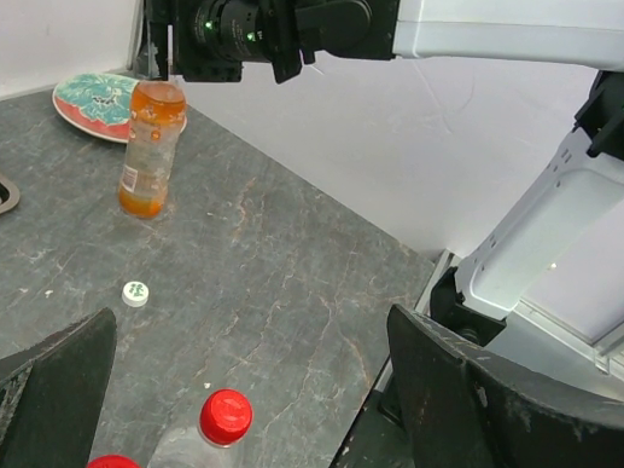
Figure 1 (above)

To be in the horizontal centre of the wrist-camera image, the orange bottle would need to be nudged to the right.
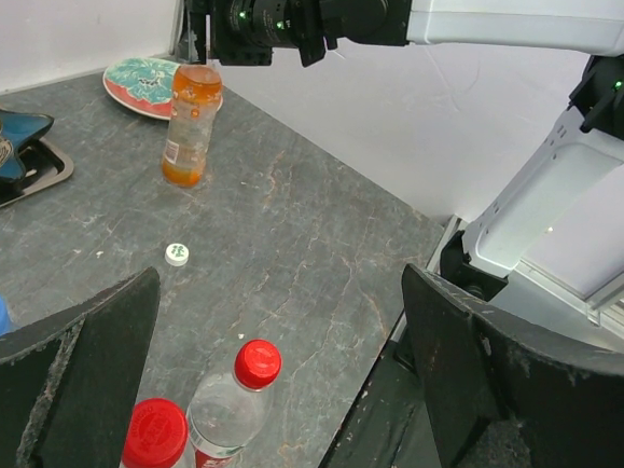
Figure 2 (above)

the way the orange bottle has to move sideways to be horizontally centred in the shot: right.
